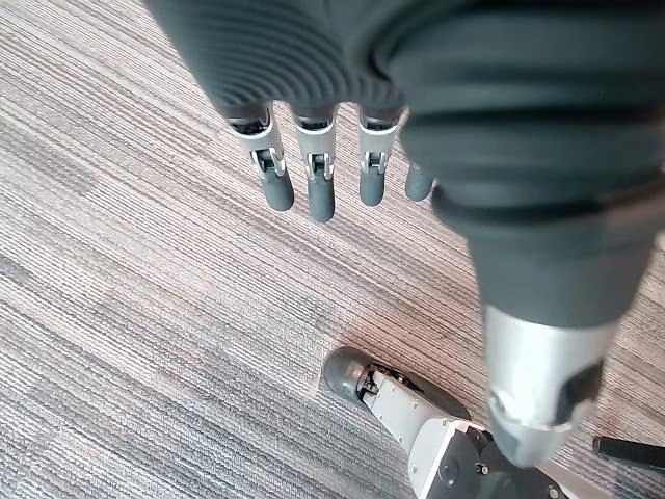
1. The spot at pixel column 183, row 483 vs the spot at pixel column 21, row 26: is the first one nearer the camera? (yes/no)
Yes.
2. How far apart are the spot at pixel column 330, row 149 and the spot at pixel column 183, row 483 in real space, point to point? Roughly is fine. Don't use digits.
Forty-seven centimetres.
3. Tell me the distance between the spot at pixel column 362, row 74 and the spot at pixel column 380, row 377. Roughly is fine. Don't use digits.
Forty-one centimetres.
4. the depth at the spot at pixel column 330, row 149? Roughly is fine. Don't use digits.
Fourteen centimetres.
